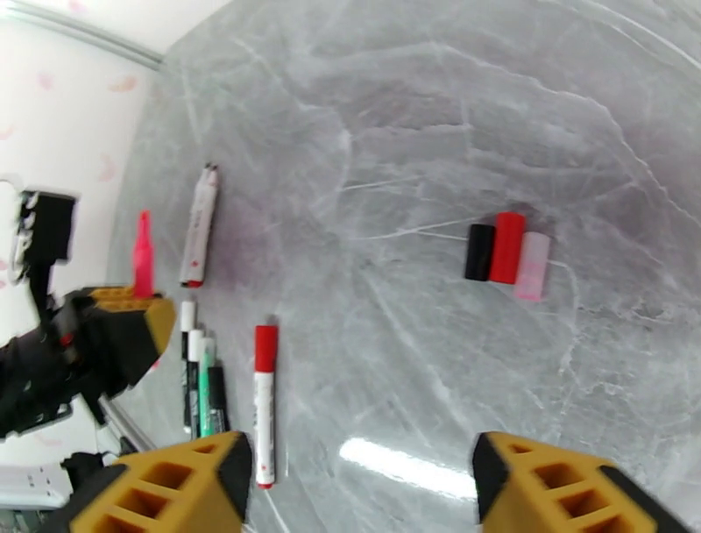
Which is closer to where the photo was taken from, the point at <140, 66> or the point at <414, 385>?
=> the point at <414, 385>
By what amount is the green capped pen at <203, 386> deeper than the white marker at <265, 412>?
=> 2.0 in
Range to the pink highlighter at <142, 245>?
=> 8.8 in
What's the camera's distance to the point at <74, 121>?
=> 20.3 in
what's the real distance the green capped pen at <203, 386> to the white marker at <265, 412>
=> 3.6 in
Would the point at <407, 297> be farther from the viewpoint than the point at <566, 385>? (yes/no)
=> yes
